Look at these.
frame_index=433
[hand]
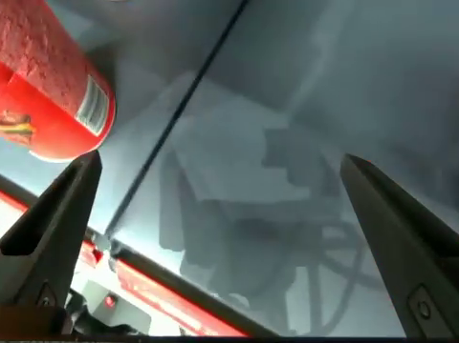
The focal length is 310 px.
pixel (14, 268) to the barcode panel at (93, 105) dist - 0.14 meters
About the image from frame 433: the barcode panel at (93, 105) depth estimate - 0.18 meters
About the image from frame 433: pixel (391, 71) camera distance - 0.24 meters
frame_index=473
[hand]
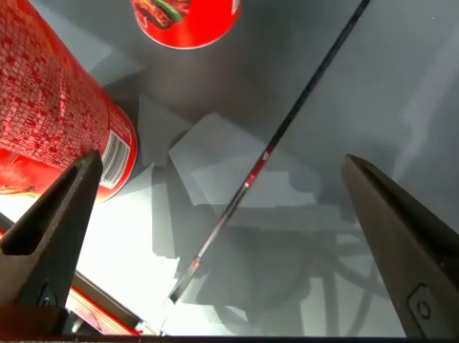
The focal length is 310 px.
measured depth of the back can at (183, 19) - 0.17 meters
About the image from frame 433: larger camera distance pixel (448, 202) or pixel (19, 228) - Pixel (448, 202)
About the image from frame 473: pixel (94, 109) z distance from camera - 0.13 meters
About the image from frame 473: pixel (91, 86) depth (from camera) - 0.13 meters
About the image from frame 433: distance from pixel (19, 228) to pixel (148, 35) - 0.20 meters
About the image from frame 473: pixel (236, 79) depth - 0.20 meters
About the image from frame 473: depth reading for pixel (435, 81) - 0.21 meters
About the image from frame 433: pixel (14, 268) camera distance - 0.07 meters
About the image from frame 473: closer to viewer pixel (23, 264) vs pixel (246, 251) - Pixel (23, 264)
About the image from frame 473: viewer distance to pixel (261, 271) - 0.18 meters
